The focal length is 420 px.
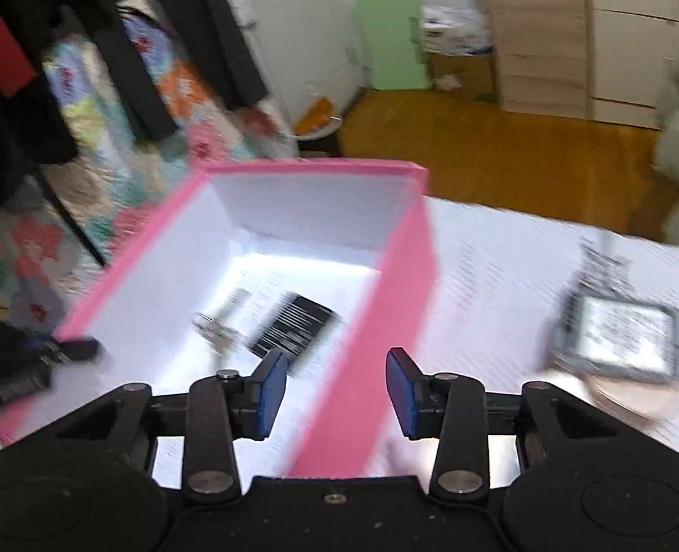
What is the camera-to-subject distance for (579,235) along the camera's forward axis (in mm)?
327

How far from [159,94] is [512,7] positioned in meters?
1.454

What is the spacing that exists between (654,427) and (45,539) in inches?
11.65

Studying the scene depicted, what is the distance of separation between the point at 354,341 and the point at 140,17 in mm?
1044

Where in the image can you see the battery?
[296, 332]

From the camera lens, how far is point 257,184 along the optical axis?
13.58 inches

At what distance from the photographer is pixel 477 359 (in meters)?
0.281

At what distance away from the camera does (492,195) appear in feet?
4.760

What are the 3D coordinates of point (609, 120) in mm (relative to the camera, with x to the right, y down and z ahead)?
(1236, -697, 1553)

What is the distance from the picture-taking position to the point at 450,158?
1665mm

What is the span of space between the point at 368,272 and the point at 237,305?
12.1 cm

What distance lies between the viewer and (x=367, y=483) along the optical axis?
6.0cm

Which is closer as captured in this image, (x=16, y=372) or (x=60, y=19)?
(x=16, y=372)

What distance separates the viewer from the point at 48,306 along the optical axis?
0.742 m

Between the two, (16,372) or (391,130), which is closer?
(16,372)

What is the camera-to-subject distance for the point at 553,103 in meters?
1.649

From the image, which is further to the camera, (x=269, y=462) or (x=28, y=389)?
(x=269, y=462)

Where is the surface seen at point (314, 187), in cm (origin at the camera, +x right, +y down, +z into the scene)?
(-1.9, -6.8, 32.0)
